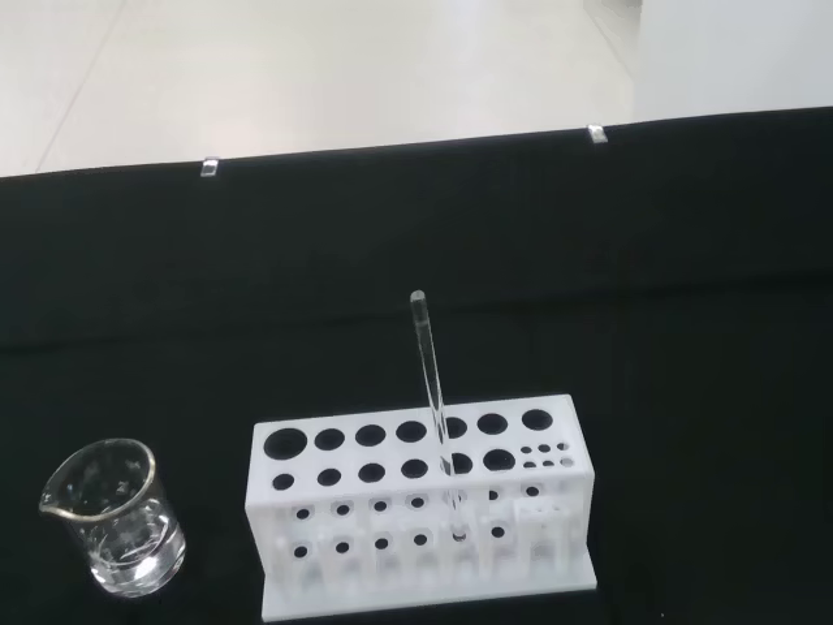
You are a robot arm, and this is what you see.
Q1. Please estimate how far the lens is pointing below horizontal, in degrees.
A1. 41 degrees

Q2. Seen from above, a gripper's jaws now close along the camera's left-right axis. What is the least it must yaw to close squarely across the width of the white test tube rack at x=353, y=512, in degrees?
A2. 88 degrees

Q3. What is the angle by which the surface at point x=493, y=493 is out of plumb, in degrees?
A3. 2 degrees

